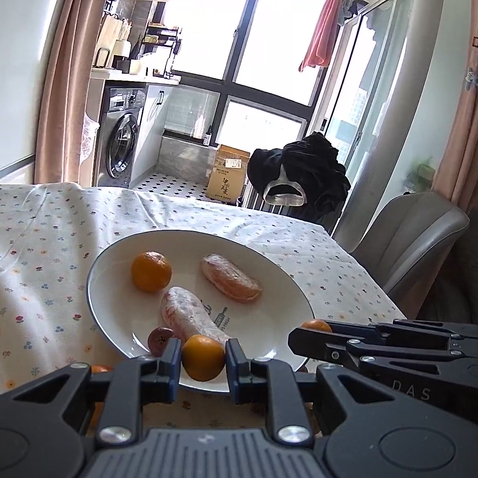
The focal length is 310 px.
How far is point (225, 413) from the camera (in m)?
0.216
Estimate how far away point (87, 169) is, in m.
1.461
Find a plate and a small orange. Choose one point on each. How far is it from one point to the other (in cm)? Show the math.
Plate: at (110, 262), depth ≈ 27.8 cm
Small orange: at (203, 357), depth ≈ 12.9 cm
Difference in the image plane ≈ 10.0 cm
Depth difference = 27.8 - 12.9 = 14.9 cm
Straight-line distance = √(difference in the image plane² + depth difference²) = √(10.0² + 14.9²) = 17.9 cm
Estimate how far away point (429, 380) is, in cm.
10.1
